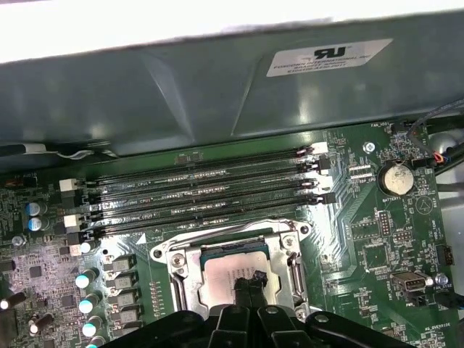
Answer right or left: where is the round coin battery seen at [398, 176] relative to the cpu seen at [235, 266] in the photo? right
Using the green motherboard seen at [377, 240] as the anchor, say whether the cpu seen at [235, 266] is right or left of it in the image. left
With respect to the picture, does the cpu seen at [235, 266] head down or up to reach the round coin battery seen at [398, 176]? up
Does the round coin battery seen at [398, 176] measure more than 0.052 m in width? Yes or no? no
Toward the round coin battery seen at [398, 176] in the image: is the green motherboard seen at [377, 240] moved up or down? up
